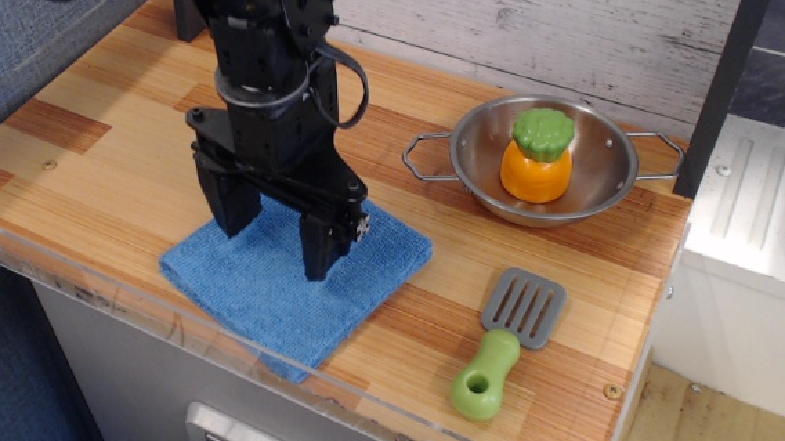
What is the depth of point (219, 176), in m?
0.406
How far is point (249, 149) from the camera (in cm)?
37.6
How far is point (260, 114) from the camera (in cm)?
35.3
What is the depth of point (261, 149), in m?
0.370
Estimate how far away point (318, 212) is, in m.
0.377
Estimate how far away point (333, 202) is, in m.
0.376
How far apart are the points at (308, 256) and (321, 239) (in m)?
0.021
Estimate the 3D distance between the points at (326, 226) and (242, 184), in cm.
7.1
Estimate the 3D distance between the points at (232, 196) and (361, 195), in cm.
8.7
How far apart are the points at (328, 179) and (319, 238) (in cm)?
2.9
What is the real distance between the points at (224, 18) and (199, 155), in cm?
9.9
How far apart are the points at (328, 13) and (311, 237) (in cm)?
10.1
